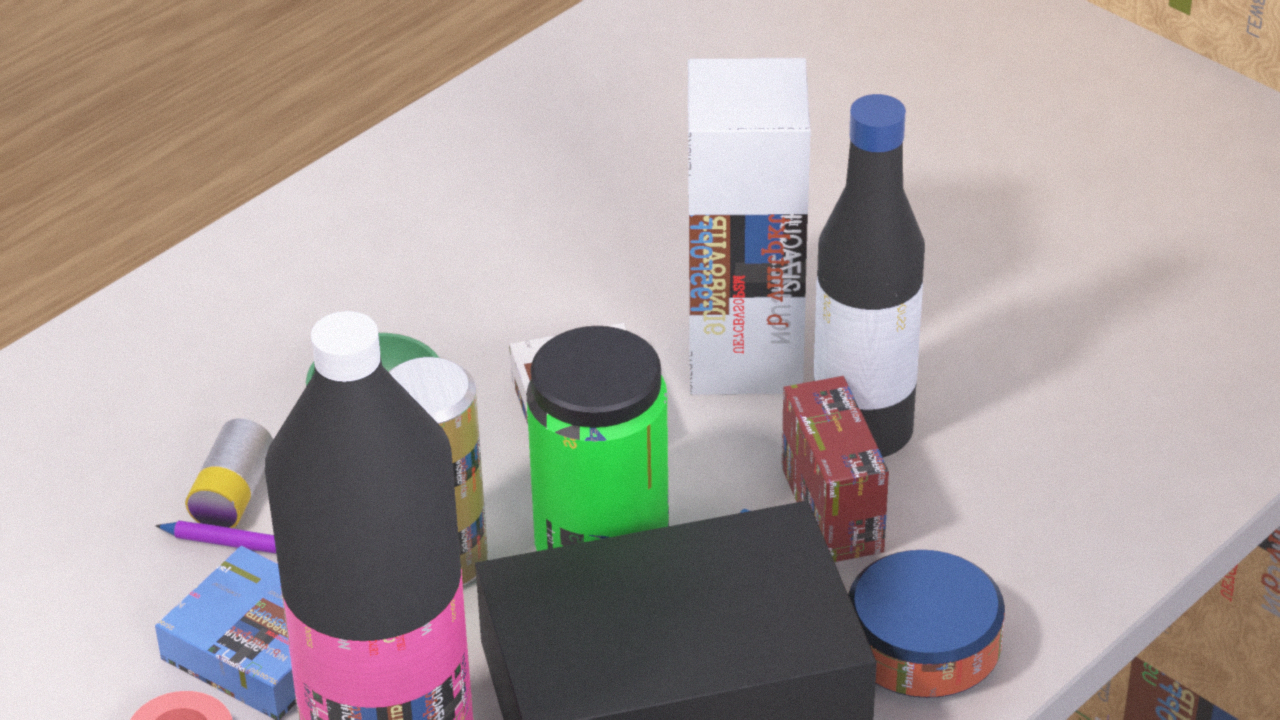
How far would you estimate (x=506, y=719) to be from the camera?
1.53m

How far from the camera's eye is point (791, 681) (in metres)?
1.48

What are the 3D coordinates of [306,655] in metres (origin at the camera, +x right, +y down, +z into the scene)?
(-0.162, 0.143, 1.406)

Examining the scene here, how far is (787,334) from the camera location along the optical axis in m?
1.71

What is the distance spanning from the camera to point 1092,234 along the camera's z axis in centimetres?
184.9

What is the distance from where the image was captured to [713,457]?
1699 millimetres

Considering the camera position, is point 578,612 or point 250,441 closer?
point 578,612

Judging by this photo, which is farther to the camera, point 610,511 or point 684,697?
point 610,511

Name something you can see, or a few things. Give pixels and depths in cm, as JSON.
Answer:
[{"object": "bottle", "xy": [873, 278], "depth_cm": 160.4}]

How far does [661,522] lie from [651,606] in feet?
0.32

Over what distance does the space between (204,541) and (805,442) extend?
13.62 inches

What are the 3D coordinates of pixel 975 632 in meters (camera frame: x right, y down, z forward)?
(0.179, 0.145, 1.543)

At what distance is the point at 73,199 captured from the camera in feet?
10.35

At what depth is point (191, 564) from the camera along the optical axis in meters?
1.64

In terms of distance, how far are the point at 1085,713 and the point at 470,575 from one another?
3.244 feet

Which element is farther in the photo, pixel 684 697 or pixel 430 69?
pixel 430 69

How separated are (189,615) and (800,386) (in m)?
0.37

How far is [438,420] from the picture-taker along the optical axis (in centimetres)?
153.3
